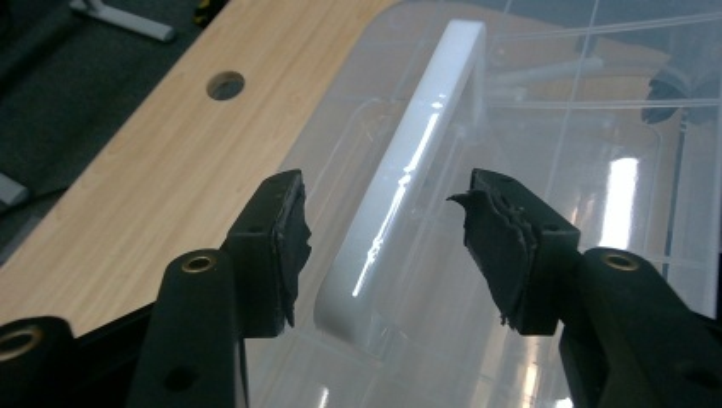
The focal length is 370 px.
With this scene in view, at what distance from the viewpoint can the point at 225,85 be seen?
18.57 inches

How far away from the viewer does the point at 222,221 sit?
1.270ft

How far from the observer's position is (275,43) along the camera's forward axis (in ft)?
1.617

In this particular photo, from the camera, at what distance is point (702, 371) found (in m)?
0.049

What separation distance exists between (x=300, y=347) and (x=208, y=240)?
14.6 cm

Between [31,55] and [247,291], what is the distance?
1972mm

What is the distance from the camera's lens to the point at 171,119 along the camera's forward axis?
17.67 inches

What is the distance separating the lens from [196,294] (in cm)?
6.4

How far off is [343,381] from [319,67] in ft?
1.196

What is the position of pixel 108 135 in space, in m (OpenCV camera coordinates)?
(-0.879, -0.241, 1.274)

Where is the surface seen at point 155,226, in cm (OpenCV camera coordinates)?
(-21.7, 2.4, 38.9)

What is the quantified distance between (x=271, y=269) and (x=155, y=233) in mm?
363

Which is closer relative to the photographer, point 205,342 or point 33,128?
point 205,342

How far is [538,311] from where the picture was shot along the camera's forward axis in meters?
0.082

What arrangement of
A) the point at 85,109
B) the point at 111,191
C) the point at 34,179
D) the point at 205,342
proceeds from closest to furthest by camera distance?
the point at 205,342, the point at 111,191, the point at 34,179, the point at 85,109

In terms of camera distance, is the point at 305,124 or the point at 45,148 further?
the point at 45,148

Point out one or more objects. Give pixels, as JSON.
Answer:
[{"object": "handle", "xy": [409, 170]}]

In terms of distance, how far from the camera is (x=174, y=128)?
443 millimetres
